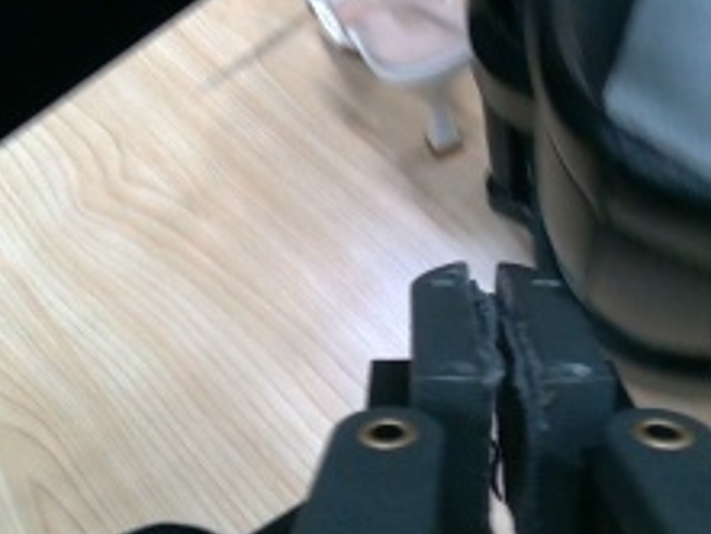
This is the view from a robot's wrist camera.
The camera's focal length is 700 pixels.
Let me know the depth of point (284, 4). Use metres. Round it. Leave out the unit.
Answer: 0.45
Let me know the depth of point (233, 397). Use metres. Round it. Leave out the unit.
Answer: 0.31
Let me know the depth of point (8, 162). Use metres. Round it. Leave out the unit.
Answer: 0.43
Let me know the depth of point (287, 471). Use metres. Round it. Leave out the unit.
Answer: 0.28
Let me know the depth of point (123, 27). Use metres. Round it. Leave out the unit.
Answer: 0.54
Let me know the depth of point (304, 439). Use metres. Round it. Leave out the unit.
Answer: 0.29
